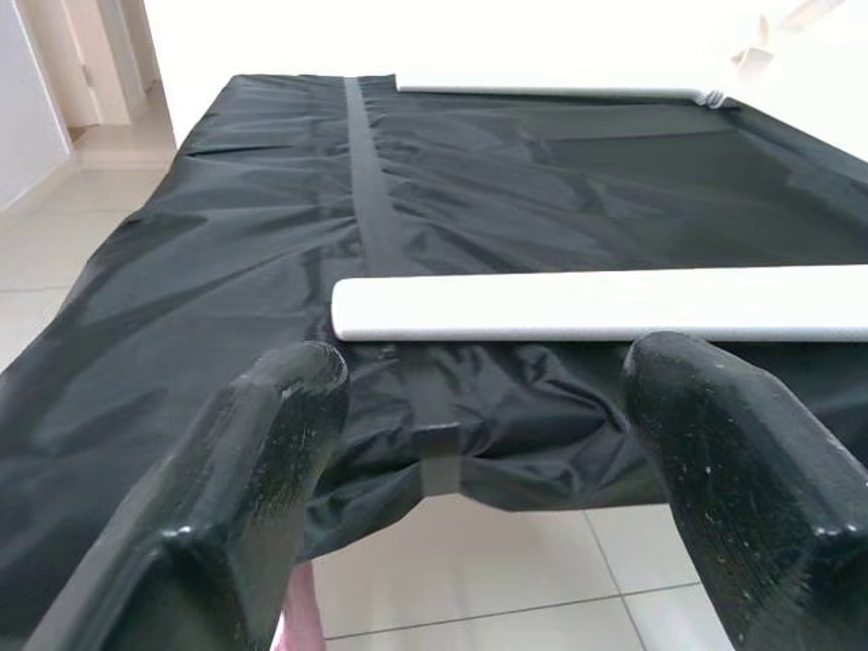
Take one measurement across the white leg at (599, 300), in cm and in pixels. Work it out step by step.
Physical size ≈ 2.8 cm
Endpoints: (599, 271), (599, 341)
Size in pixels = 341 - 271 = 70 px
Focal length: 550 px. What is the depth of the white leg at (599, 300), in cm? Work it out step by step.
Distance = focal length * physical size / size in pixels = 550 * 2.8 / 70 = 22.0 cm
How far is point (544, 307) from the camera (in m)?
0.207
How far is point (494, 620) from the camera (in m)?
0.806
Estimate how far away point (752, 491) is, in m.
0.065
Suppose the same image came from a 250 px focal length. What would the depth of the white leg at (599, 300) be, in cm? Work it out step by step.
Distance = focal length * physical size / size in pixels = 250 * 2.8 / 70 = 10.0 cm
